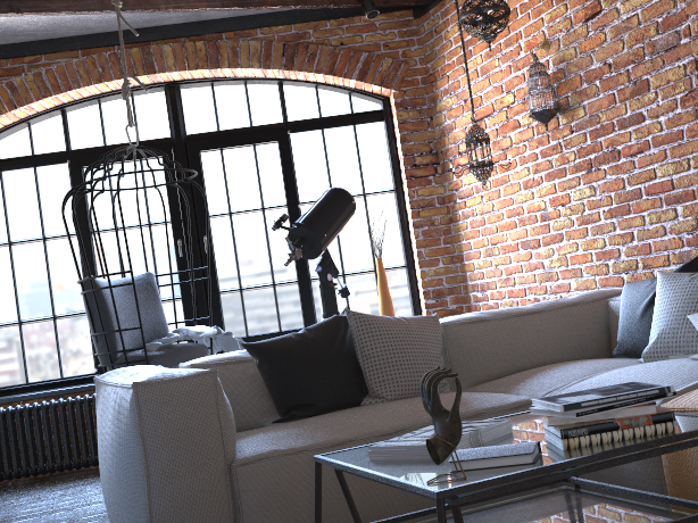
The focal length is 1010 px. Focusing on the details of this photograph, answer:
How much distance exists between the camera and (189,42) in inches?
258

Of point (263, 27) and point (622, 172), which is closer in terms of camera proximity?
point (622, 172)

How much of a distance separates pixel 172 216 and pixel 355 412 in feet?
11.5

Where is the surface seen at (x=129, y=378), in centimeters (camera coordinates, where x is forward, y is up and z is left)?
(349, -40, 75)

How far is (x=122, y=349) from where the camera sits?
501cm

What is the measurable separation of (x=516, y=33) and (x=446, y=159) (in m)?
1.21

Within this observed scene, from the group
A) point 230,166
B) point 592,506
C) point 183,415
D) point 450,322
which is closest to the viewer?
point 592,506

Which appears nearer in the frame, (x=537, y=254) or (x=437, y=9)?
(x=537, y=254)

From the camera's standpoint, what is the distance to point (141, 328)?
480 cm

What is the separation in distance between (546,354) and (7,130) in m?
4.13

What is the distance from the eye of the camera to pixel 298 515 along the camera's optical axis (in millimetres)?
3142

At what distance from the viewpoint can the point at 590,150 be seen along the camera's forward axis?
196 inches

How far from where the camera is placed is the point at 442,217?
6578mm

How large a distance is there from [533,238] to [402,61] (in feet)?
5.58

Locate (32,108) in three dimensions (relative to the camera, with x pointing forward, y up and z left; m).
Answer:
(6.59, 0.99, 2.04)

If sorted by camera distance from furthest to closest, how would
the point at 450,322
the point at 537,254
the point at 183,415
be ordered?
the point at 537,254 → the point at 450,322 → the point at 183,415

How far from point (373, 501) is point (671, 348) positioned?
122cm

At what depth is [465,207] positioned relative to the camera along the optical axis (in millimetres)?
6331

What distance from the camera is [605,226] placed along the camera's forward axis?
4.94 metres

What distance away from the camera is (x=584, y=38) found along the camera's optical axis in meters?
4.90

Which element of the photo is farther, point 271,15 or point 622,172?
point 271,15

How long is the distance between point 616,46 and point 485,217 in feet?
5.48

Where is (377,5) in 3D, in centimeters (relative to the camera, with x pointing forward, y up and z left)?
(630, 161, -18)
